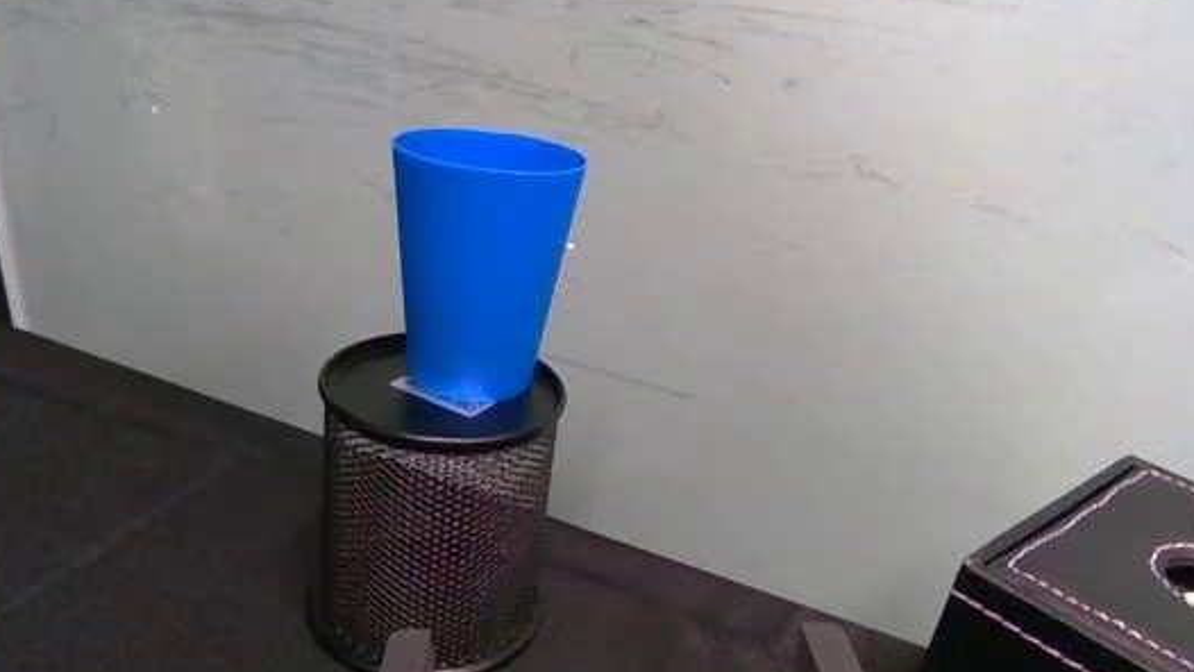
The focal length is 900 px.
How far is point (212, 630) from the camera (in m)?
0.32
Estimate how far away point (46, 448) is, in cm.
40.9
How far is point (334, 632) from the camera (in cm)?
31.5
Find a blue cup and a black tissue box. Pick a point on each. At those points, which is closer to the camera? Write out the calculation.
Blue cup: at (482, 266), depth: about 27.5 cm
Black tissue box: at (1120, 664), depth: about 21.9 cm
Depths: 21.9 < 27.5
Closer: black tissue box
